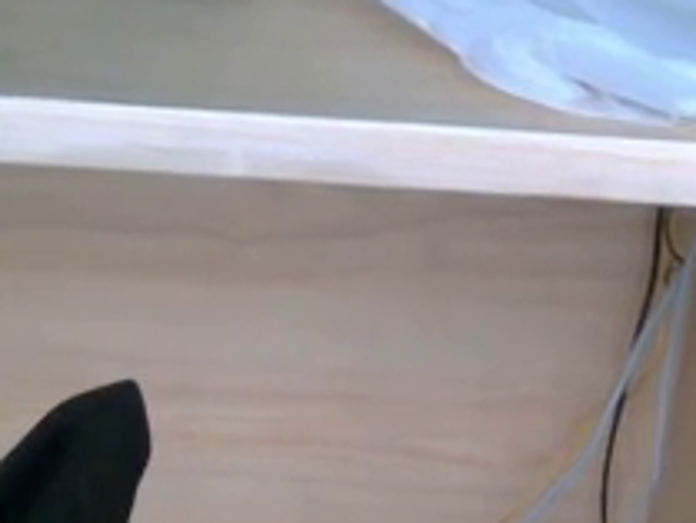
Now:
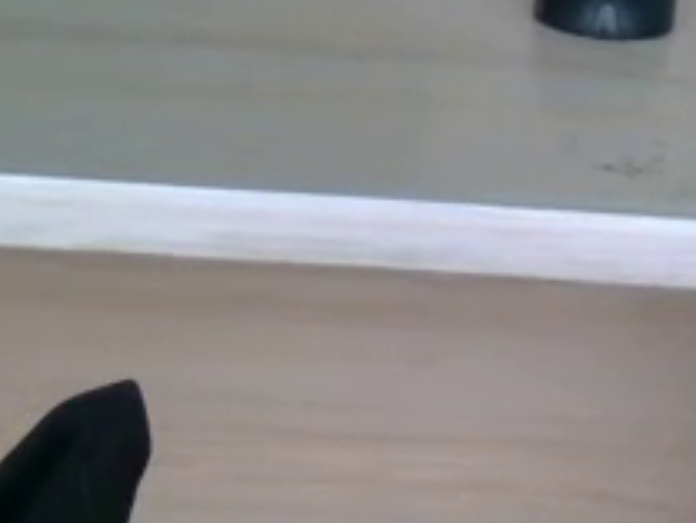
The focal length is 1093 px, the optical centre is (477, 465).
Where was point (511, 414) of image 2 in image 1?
[302, 366]
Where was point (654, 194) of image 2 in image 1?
out of view
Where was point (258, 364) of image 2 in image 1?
[52, 314]
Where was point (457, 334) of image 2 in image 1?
[240, 286]
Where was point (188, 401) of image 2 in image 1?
out of view
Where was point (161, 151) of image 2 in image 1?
out of view
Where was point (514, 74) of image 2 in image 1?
out of view
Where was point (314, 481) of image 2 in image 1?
hidden
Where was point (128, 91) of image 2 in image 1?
out of view
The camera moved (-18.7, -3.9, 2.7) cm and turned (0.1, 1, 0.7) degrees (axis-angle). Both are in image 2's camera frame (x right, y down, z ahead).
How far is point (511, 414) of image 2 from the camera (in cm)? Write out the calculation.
Same point in image 1: (302, 366)
Lens distortion: small
Without the rotation = (302, 366) rotated by (-0.1, -1, -0.7) degrees = (281, 370)
Parallax in x = 281 - 511 = -230 px
Pixels from centre = 281 - 477 = -196 px
Depth = (focal length * move right - pixels from centre * move ahead) / parallax = (1093 * (-18.7) - (-196) * 2.7) / (-230) = (-20439.1 - (-529.2)) / (-230) = -19909.9 / (-230) = 86.6 cm
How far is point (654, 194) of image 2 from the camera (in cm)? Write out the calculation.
Same point in image 1: out of view, so can't triangulate
Depth by eye ≈ 26.7 cm
